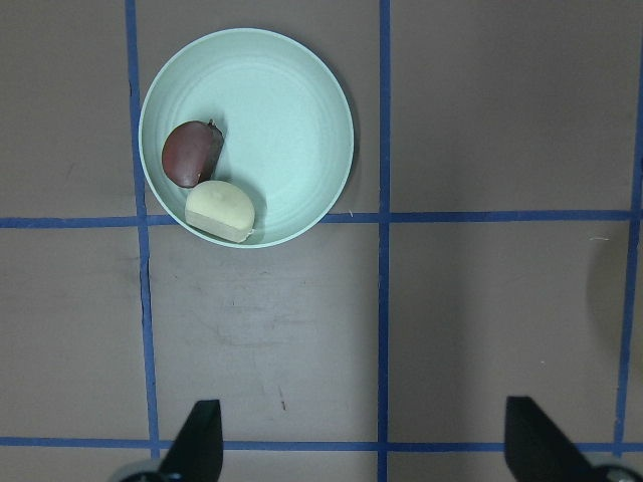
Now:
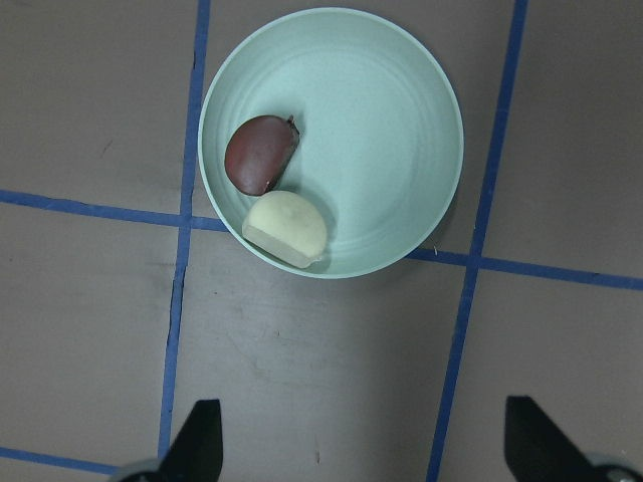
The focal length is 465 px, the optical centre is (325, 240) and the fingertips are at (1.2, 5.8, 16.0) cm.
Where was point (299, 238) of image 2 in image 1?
[230, 215]
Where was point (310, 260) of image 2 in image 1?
[244, 233]
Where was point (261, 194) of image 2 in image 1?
[195, 185]
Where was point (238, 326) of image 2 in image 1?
[199, 302]
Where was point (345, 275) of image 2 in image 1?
[275, 242]
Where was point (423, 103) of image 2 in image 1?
[318, 95]
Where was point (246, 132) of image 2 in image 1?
[175, 137]
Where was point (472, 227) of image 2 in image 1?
[378, 189]
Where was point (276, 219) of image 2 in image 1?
[209, 202]
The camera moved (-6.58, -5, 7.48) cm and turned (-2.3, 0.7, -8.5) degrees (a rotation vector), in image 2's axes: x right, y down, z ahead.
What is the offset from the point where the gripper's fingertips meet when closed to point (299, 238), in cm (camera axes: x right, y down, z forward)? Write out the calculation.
Same point in image 1: (230, 215)
Lens distortion: small
Without the rotation = (230, 215) rotated by (2.3, -0.7, 8.5) degrees = (230, 182)
Shift in x = 230 - 299 = -69 px
Pixels from centre = 230 - 325 = -95 px
Depth = (focal length * move right - pixels from centre * move ahead) / shift = (465 * (-6.58) - (-95) * 7.48) / (-69) = (-3059.7 - (-710.6)) / (-69) = -2349.1 / (-69) = 34.0 cm
Right of the camera = (x - centre x) * depth / focal length = (299 - 325) * 34.0 / 465 = -1.9 cm
Down from the camera = (y - centre y) * depth / focal length = (238 - 240) * 34.0 / 465 = -0.1 cm
From the fingertips = (right, down, depth) - fingertips = (-1.9, -0.1, 34.0) - (1.2, 5.8, 16.0) = (-3.1, -5.9, 18.0) cm
Between the fingers? no
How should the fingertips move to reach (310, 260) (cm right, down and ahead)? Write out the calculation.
Same point in image 1: (244, 233)
Lens distortion: small
Without the rotation = (244, 233) rotated by (2.3, -0.7, 8.5) degrees = (241, 202)
Shift in x = 241 - 310 = -69 px
Pixels from centre = 241 - 325 = -84 px
Depth = (focal length * move right - pixels from centre * move ahead) / shift = (465 * (-6.58) - (-84) * 7.48) / (-69) = (-3059.7 - (-628.32)) / (-69) = -2431.38 / (-69) = 35.2 cm
Right of the camera = (x - centre x) * depth / focal length = (310 - 325) * 35.2 / 465 = -1.1 cm
Down from the camera = (y - centre y) * depth / focal length = (260 - 240) * 35.2 / 465 = 1.5 cm
From the fingertips = (right, down, depth) - fingertips = (-1.1, 1.5, 35.2) - (1.2, 5.8, 16.0) = (-2.3, -4.3, 19.2) cm
Between the fingers? no
